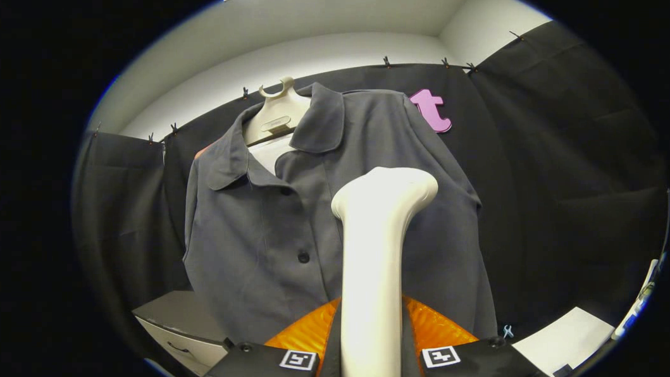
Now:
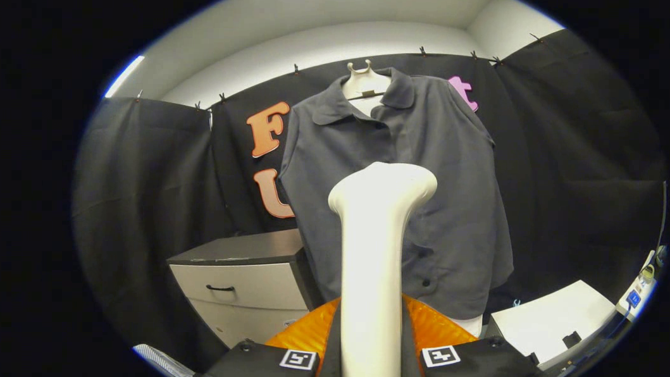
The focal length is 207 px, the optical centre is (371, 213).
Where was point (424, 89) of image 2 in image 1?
[364, 113]
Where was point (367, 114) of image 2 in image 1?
[269, 170]
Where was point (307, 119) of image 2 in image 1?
[203, 180]
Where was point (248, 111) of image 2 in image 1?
[199, 142]
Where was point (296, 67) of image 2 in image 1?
[245, 91]
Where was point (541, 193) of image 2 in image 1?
[528, 216]
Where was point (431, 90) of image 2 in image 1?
[375, 114]
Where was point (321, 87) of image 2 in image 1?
hidden
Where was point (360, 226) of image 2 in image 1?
moved
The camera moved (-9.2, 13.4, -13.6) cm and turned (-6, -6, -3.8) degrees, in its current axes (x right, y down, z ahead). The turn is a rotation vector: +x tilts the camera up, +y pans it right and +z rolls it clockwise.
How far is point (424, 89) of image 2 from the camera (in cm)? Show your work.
Match in image 1: (364, 113)
Lens distortion: too large to triangulate
Depth ≈ 37.0 cm
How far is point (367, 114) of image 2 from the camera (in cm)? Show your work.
Match in image 1: (269, 170)
Lens distortion: too large to triangulate
Depth ≈ 38.4 cm
